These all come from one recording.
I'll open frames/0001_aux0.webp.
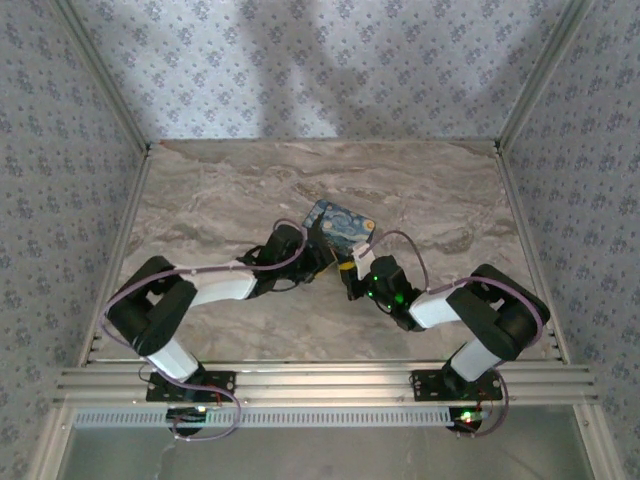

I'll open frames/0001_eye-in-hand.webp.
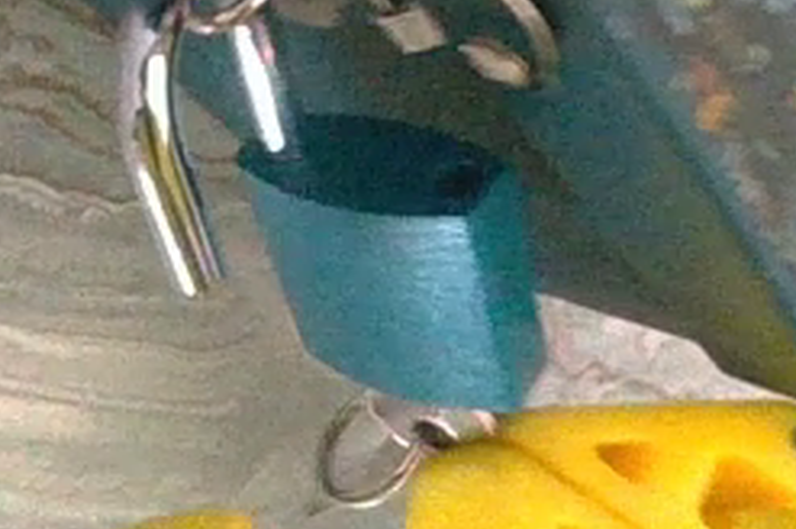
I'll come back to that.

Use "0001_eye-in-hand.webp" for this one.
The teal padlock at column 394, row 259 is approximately 2.2cm in width.
